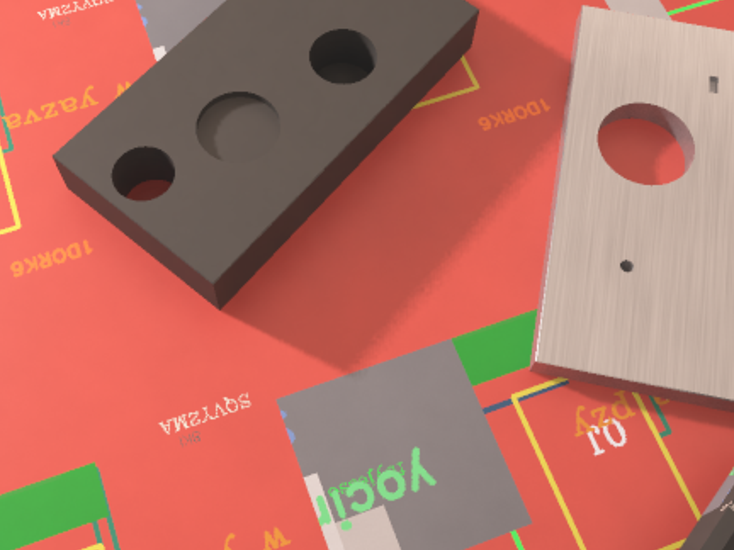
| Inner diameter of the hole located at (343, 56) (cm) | 3 |
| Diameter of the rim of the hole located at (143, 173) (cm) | 3 |
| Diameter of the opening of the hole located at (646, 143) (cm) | 5 |
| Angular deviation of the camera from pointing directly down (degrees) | 24 |
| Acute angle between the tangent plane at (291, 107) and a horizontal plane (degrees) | 0 |
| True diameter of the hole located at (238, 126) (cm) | 4 |
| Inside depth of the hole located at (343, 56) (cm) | 3 |
